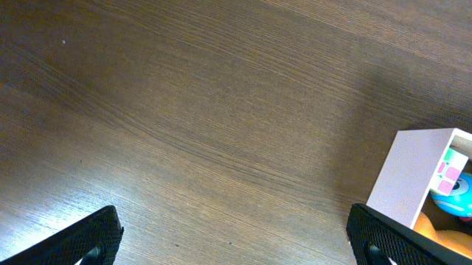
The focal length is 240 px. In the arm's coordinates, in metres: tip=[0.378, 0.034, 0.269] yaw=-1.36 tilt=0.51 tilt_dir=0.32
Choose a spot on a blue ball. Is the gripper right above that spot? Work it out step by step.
Blue ball: pixel (454, 203)
Where the gripper would land: (247, 164)
Offset right in the picture ≈ 0.270 m
Offset up in the picture ≈ -0.043 m
Picture right, in the arm's axes = (cos(yaw), sin(yaw)) = (cos(-1.36), sin(-1.36)) = (0.209, -0.978)
Picture up, in the arm's axes = (-sin(yaw), cos(yaw)) = (0.978, 0.209)
Move = offset right * picture right + offset up * picture up = 0.270 * (0.209, -0.978) + (-0.043) * (0.978, 0.209) = (0.014, -0.273) m
New position = tip + move = (0.378, 0.034) + (0.014, -0.273) = (0.392, -0.239) m
Distance to move = sqrt(0.014^2 + (-0.273)^2) = 0.273 m
Lined up (within 0.02 m)? 0.273 >= 0.02, so no
